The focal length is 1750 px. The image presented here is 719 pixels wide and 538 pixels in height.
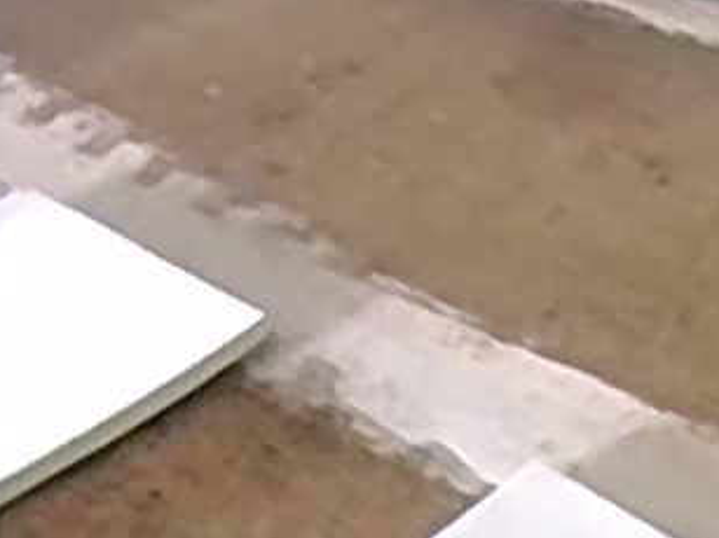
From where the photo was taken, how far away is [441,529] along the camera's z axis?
0.734 m

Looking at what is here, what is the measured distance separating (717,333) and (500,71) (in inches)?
11.32

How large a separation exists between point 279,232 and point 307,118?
130 mm

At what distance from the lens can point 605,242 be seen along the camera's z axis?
926mm

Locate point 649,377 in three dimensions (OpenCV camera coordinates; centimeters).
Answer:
(13.7, 5.1, 82.3)

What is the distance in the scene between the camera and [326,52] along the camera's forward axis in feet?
3.631

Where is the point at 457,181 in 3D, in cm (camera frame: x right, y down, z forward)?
(5.5, -4.9, 98.3)

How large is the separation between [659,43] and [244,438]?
0.428 meters

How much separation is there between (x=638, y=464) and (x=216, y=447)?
0.623ft

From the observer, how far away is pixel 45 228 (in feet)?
3.030

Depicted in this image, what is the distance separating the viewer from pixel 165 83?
1080 mm

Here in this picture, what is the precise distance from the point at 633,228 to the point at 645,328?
9.2 cm

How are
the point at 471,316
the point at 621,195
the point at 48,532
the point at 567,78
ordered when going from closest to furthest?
the point at 48,532
the point at 471,316
the point at 621,195
the point at 567,78

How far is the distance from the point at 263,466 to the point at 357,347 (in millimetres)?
92

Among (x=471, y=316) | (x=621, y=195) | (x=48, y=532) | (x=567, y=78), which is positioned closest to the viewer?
(x=48, y=532)

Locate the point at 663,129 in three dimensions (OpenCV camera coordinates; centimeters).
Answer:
(17.5, -8.0, 100.3)

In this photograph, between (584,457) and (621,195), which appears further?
(621,195)

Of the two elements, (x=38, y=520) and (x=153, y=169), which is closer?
(x=38, y=520)

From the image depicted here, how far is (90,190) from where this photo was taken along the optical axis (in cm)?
97.7

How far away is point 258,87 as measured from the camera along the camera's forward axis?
107.6 centimetres

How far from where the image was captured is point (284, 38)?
1.123m

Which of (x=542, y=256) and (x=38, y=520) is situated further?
(x=542, y=256)

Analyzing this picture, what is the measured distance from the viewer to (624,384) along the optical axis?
2.692 ft
